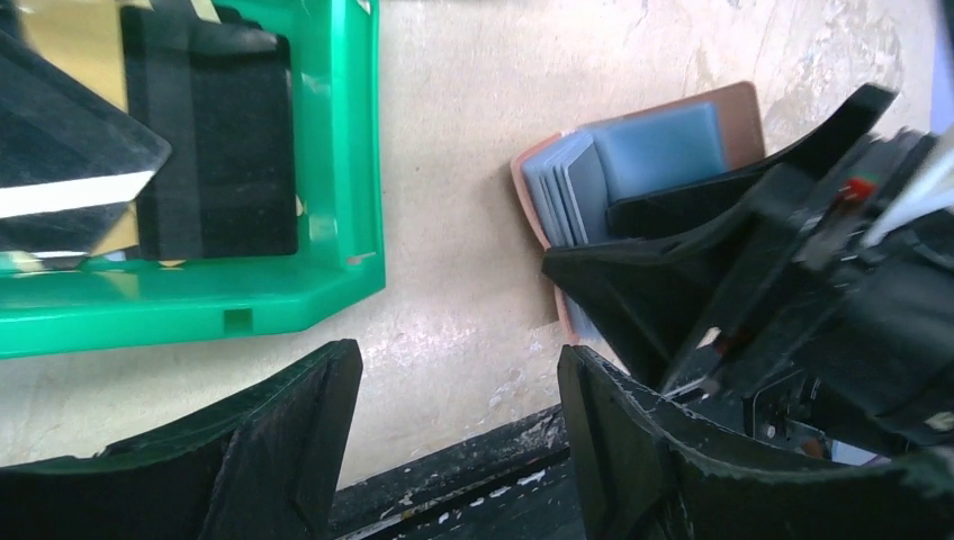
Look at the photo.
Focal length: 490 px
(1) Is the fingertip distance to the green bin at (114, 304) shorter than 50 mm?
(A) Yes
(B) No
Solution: B
